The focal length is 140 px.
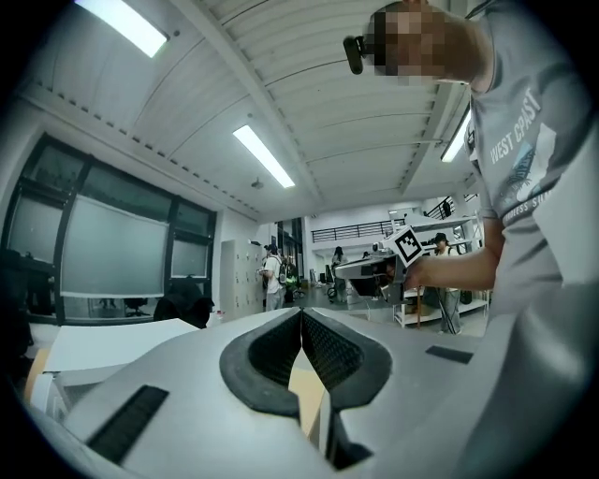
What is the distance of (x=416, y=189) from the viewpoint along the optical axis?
2764 mm

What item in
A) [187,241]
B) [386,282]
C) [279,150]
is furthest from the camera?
[187,241]

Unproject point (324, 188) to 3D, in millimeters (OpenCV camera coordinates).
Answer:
(511, -1124, 2971)

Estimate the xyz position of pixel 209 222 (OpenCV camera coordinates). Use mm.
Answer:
(-2109, -406, 2916)

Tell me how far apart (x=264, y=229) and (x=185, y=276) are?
8.658 ft

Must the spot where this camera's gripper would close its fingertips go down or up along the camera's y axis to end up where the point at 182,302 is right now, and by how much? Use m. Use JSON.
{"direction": "down", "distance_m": 0.450}

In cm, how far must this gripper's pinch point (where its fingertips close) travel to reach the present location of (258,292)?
331.1

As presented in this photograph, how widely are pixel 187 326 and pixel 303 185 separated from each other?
9.469 ft

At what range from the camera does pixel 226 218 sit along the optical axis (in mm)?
2976

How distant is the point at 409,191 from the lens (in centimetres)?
282.1

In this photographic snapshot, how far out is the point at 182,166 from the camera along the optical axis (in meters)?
1.833

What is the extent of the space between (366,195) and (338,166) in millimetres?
1274

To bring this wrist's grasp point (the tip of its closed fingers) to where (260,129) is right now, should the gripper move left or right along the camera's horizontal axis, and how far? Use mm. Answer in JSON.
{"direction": "left", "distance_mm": 519}

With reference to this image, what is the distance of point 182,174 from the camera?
1.912 m

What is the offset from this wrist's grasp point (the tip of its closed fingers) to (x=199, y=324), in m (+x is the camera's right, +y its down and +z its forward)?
(-0.961, 0.745, 0.941)

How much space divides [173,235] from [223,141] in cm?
183.0

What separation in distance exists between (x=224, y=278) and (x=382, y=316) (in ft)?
11.251

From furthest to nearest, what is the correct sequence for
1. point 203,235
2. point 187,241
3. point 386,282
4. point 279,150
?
point 203,235 > point 187,241 > point 279,150 > point 386,282

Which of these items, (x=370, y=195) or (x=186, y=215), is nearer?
(x=186, y=215)

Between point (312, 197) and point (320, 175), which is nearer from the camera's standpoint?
point (320, 175)

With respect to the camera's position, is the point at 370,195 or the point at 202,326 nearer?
the point at 202,326

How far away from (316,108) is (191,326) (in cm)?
209.3

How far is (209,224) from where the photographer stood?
9.526 ft

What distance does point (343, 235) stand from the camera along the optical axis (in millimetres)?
5110

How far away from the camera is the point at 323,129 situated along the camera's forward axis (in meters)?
1.553

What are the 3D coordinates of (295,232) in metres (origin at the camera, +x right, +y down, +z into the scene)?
(-0.215, -0.279, 5.368)

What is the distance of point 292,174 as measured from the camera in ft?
8.095
